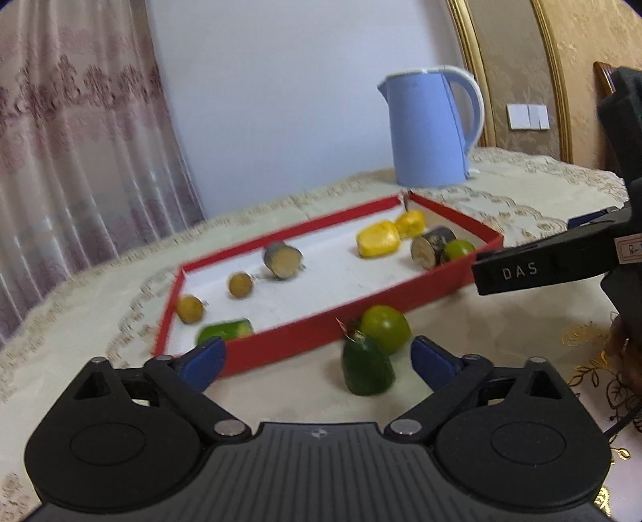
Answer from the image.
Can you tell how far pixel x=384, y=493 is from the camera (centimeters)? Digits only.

4.3

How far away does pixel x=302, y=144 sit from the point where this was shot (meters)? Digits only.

1.182

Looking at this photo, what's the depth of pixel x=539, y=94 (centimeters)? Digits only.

71.9

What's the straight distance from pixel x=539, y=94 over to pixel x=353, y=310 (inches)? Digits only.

44.1

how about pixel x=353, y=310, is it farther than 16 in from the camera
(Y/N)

N

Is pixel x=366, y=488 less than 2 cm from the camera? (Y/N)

N

